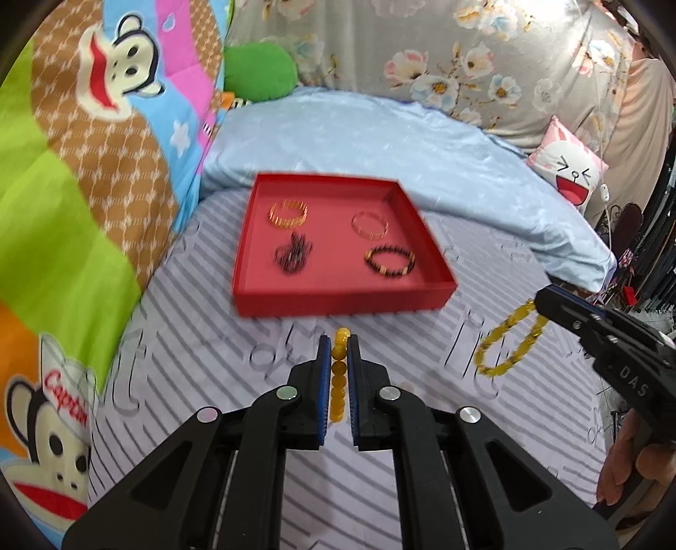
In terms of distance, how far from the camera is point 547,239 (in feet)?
1.62

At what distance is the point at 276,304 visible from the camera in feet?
0.82

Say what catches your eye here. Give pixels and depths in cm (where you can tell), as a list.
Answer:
- clear-yellow bracelet (509,342)
- sheet (162,367): 20.6 cm

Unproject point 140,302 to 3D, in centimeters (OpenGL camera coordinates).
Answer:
(-23.8, -3.4, -24.8)

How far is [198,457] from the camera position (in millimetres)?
47

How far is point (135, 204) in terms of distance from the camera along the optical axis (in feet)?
0.79

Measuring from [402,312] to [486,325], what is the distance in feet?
0.41

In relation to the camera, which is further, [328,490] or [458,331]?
[458,331]

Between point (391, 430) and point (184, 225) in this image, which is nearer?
point (391, 430)

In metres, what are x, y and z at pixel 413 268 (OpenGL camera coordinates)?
(0.105, 0.009, -0.349)

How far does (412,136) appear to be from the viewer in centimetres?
69.1

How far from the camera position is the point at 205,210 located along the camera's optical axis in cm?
37.7

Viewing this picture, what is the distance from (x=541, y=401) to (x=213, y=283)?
43.9cm

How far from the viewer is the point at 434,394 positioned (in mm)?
234

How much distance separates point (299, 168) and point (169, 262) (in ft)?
0.88

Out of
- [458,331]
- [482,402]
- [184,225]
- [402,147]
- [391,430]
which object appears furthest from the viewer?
[402,147]

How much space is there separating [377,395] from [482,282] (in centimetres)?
35.0

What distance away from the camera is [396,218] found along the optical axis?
16.69 inches
